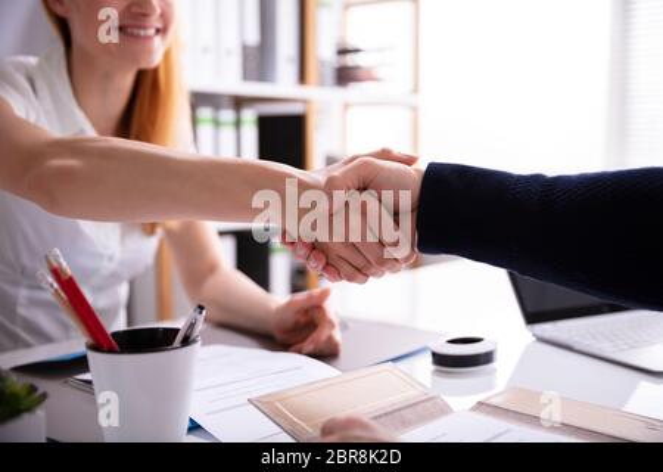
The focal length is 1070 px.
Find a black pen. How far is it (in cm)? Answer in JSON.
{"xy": [190, 326], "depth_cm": 92.2}
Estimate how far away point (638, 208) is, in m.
1.021
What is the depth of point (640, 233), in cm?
101.4
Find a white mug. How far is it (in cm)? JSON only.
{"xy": [145, 385], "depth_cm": 87.3}
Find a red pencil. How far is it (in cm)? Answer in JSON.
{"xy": [80, 301], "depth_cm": 88.1}
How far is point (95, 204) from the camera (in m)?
1.105
